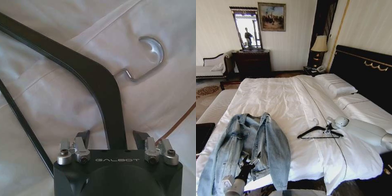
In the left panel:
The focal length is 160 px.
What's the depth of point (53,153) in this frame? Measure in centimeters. Roughly 20.2 centimeters.
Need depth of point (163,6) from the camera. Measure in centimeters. Roughly 27.2 centimeters.
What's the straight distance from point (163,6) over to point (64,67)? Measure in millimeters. Roughly 203 millimeters.
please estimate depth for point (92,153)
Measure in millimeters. Roughly 135 millimeters.
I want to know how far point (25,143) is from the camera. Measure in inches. Roughly 7.7 inches.
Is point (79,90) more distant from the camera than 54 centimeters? No.
